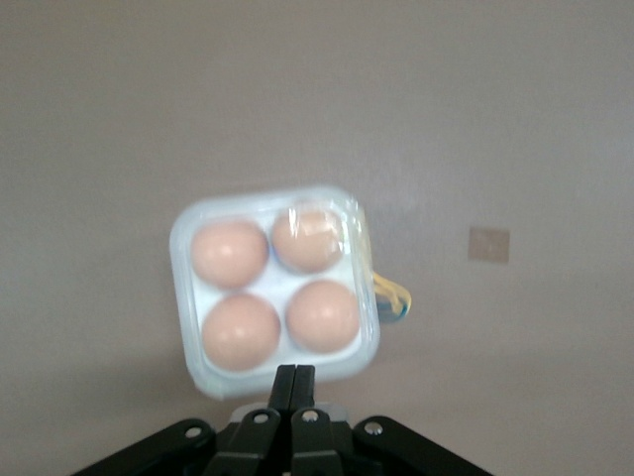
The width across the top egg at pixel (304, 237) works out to 3.7 cm.
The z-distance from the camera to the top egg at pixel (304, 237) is 19.7 cm.
